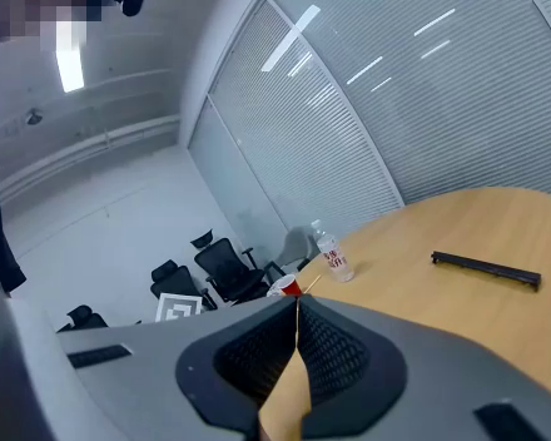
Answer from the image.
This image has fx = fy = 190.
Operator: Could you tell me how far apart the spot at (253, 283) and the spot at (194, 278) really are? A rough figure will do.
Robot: Approximately 1.0 metres
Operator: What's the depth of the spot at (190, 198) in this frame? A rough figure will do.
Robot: Approximately 2.7 metres
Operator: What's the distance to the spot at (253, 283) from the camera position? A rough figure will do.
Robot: Approximately 2.1 metres
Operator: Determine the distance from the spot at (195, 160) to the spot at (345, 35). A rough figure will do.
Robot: Approximately 2.4 metres
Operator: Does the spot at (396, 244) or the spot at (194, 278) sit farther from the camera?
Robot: The spot at (194, 278)
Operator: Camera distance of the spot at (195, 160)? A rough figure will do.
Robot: Approximately 2.6 metres
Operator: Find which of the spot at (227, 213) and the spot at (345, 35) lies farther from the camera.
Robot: The spot at (227, 213)
